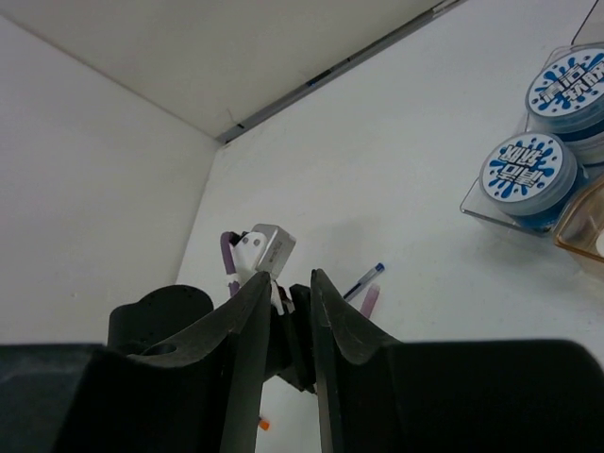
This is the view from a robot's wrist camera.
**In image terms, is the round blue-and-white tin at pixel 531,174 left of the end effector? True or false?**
False

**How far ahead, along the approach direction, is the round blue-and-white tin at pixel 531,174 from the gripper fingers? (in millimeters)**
122 millimeters

